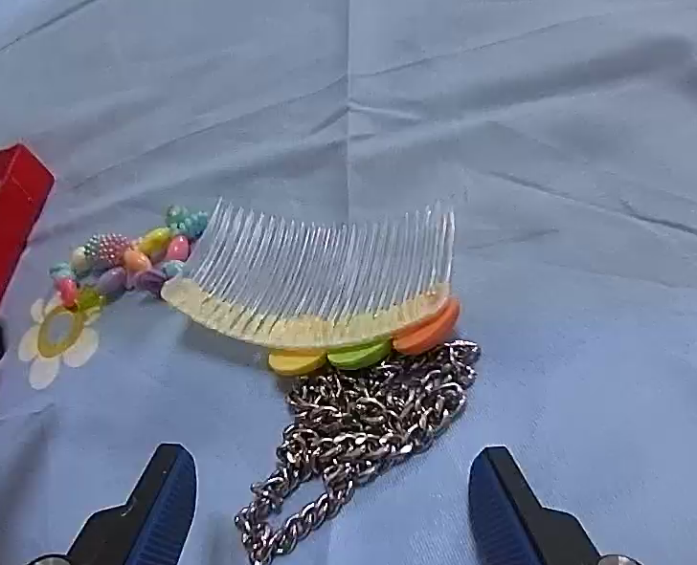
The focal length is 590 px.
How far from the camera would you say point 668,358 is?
0.410ft

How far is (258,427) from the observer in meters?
0.155

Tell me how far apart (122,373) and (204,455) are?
0.157ft

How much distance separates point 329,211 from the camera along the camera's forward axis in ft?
0.620

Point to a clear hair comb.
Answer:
(323, 278)

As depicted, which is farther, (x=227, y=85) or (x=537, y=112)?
(x=227, y=85)

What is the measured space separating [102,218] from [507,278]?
0.560 feet

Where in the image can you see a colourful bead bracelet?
[132, 259]

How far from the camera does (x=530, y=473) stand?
124 millimetres

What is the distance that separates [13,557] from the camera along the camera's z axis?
15.7 cm

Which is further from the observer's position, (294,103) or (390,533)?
(294,103)

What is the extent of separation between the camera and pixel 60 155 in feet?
0.931

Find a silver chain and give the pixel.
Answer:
[360,422]

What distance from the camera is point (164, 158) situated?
24.1cm

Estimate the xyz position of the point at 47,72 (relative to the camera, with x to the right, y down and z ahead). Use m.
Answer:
(-0.208, -0.149, 0.355)

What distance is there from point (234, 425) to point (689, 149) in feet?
0.513

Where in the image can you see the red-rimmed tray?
[8, 184]

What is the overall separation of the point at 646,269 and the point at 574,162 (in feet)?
0.139

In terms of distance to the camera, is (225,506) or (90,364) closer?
(225,506)

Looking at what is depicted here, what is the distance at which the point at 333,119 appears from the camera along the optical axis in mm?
213

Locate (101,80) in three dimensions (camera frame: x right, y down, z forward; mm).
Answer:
(-142, -119, 309)
